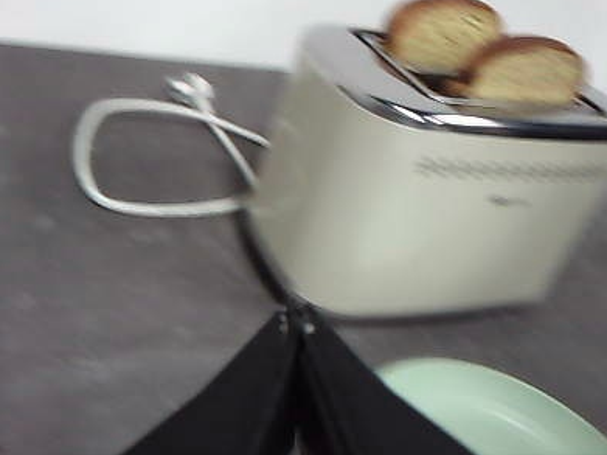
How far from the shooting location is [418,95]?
1.399ft

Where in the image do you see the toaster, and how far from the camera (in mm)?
(440, 201), 451 mm

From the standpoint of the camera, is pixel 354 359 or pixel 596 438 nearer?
pixel 354 359

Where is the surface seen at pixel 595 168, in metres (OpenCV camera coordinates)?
(0.204, -0.042, 0.495)

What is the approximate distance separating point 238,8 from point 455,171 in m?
0.49

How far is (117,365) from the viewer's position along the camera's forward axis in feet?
1.40

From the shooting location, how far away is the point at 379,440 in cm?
8.5

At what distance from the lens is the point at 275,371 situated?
0.10 metres

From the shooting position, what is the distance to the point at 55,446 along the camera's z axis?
0.37 m

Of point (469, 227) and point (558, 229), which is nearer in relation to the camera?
point (469, 227)

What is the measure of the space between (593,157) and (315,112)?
0.642 ft

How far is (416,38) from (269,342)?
0.42 m

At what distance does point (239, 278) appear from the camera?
52.6 centimetres

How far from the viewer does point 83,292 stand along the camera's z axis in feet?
1.53

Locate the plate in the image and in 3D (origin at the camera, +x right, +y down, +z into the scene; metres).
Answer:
(508, 415), at (0.134, 0.122, 0.472)

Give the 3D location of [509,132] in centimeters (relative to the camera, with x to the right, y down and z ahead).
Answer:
(12.8, -5.9, 43.7)

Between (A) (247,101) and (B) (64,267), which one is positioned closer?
(B) (64,267)

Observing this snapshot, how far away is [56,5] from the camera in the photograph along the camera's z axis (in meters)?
0.75

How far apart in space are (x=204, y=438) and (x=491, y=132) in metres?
0.38
